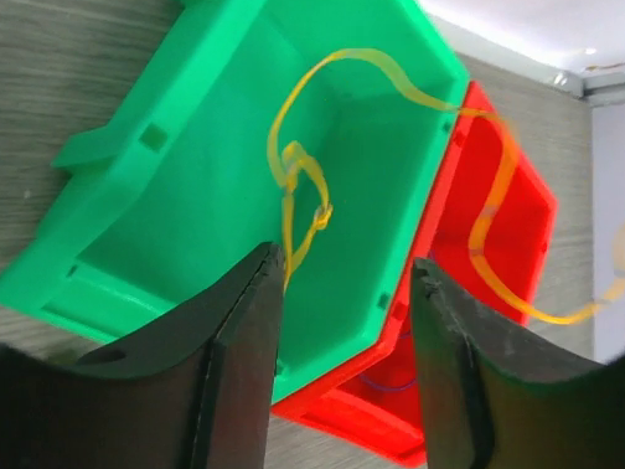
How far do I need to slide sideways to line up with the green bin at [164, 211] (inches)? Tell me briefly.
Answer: Looks like 3.0 inches left.
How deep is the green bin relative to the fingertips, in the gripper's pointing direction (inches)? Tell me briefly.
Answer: Around 2.4 inches to go.
